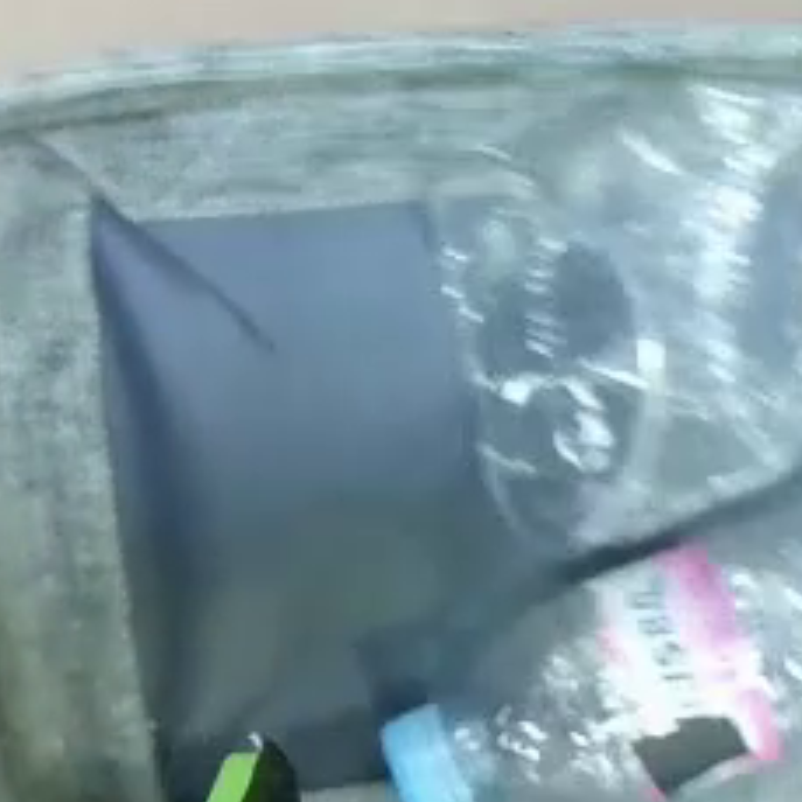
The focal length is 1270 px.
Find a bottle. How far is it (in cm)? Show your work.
Pixel: (663, 677)
Edges: (606, 571), (700, 782)
Apparent span = √((700 - 606)² + (782 - 571)²) = 231 px
Actual span ≈ 5.7 cm
Depth = focal length · actual span / apparent span = 1270 · 5.7 / 231 = 31.3 cm
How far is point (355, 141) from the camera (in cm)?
29.2
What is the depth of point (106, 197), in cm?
28.3
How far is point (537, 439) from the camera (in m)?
0.319
